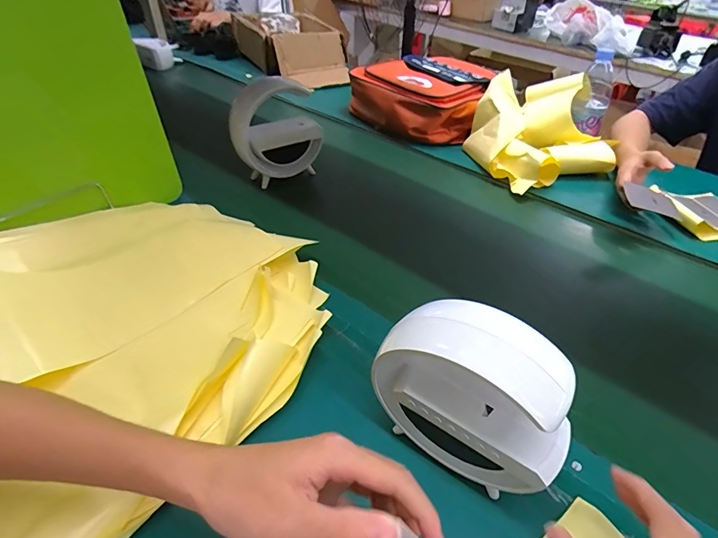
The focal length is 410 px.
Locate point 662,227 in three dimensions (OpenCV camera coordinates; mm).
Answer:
(497, -68, 632)

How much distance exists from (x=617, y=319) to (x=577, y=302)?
0.189 feet

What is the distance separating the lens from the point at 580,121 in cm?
78.7

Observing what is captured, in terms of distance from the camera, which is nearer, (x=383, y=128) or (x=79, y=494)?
(x=79, y=494)

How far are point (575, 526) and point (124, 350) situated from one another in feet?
1.399

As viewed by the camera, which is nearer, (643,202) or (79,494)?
(79,494)

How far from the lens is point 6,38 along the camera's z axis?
268mm

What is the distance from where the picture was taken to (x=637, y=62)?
58.62 inches

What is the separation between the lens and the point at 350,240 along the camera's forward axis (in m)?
0.702

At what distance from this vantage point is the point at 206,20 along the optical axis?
131.5 centimetres

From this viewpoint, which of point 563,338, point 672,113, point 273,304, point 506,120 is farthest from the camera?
point 672,113

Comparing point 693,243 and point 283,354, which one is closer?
point 283,354

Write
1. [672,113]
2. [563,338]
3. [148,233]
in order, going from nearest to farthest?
[148,233] → [563,338] → [672,113]

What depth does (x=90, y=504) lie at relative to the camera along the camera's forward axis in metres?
0.317

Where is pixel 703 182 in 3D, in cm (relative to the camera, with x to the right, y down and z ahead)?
(67.7, -17.0, 75.3)

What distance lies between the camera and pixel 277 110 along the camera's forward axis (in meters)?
0.860

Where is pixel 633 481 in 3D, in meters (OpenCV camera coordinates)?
(0.176, 0.135, 0.249)

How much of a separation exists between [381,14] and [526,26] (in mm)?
922

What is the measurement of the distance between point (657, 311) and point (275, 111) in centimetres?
76.8

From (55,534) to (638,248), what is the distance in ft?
2.444

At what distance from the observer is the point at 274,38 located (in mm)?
1090

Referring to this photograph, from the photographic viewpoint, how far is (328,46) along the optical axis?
1.138 metres

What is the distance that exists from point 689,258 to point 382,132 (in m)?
0.600
